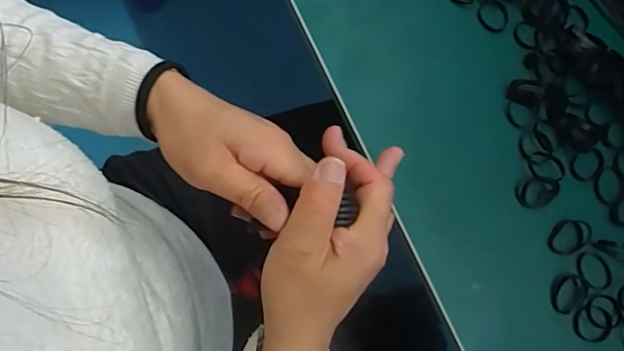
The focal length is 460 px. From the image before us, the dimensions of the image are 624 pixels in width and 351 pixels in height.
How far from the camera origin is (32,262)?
17.4cm

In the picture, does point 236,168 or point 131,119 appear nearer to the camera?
point 236,168

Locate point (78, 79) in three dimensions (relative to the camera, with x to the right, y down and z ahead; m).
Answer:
(-0.144, -0.059, 0.281)

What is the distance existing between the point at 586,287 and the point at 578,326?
0.029 metres

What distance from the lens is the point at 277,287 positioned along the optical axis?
0.812ft

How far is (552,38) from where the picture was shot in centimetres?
37.1

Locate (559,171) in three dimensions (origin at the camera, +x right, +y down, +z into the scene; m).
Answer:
(0.191, -0.003, 0.351)

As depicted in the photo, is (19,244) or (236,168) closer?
(19,244)

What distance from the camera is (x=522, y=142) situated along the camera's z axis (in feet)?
1.180

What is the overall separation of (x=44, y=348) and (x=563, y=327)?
331 millimetres

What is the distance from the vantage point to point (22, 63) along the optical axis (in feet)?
0.932

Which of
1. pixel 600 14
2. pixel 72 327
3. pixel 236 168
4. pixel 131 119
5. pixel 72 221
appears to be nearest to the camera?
pixel 72 327

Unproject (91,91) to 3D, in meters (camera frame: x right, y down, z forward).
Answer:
(-0.137, -0.052, 0.282)

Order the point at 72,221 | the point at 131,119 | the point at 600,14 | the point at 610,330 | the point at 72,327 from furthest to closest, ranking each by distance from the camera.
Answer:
the point at 600,14 > the point at 610,330 > the point at 131,119 > the point at 72,221 > the point at 72,327

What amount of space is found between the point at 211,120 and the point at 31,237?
11.1 centimetres

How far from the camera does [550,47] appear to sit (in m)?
0.371

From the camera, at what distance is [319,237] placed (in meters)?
0.242

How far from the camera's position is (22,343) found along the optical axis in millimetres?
160

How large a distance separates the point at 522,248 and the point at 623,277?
0.244ft

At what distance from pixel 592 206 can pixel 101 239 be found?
0.342 metres

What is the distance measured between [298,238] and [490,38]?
256 millimetres

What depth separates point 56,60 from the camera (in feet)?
0.923
